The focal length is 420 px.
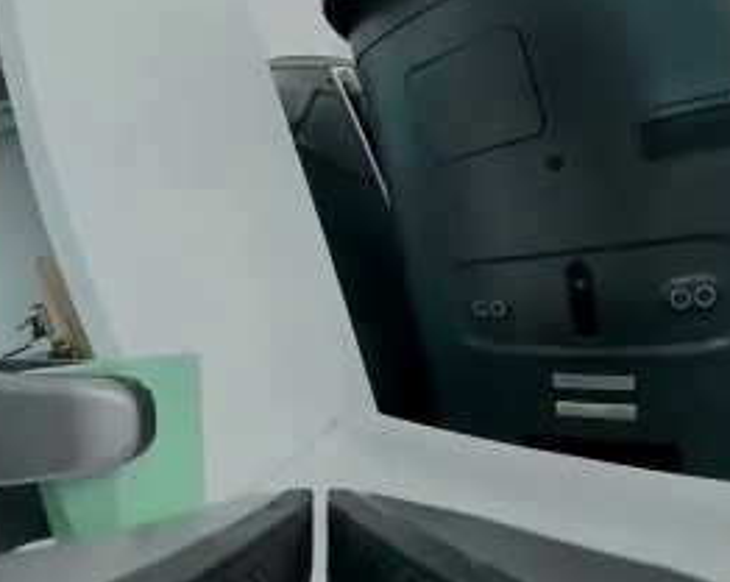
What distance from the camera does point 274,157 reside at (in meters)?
0.408

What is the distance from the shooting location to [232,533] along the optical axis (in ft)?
0.259

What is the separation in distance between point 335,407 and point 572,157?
14.34 inches

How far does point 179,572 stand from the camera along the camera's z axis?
6.0cm

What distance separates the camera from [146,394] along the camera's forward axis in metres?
0.109

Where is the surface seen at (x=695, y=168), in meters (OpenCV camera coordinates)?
(0.315, -0.113, 0.342)

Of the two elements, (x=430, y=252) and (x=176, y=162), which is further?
(x=430, y=252)

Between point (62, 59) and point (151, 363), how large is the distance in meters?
0.299

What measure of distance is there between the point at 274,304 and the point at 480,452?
23.0cm

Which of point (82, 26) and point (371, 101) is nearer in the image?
point (82, 26)

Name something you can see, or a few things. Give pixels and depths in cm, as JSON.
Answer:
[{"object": "dark bin", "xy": [608, 154], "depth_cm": 38.2}]

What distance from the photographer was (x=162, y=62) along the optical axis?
0.323 metres

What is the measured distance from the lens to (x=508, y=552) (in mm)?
72

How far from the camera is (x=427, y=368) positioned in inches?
25.41

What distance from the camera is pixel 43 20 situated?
248mm

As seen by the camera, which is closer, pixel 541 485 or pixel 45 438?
pixel 45 438

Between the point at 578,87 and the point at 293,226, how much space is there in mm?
320

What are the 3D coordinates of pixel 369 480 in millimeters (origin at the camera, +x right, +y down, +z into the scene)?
(6, 170, 362)
